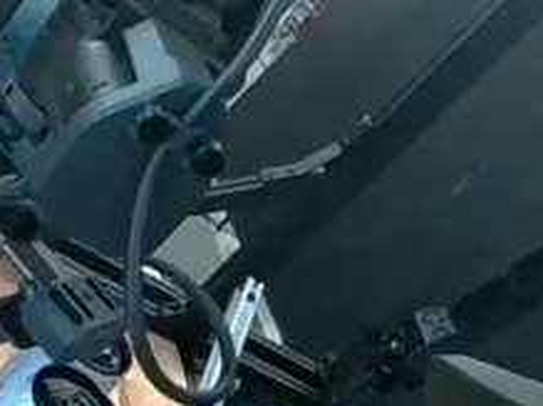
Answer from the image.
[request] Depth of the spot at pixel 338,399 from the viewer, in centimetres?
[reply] 96.6 centimetres
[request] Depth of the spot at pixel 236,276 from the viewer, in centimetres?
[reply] 82.1 centimetres
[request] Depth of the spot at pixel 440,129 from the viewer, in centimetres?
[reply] 298.2 centimetres
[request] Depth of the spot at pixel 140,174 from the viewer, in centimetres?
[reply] 28.3 centimetres
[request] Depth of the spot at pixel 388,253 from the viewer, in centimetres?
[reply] 285.8 centimetres
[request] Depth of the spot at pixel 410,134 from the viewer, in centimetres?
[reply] 76.2 centimetres
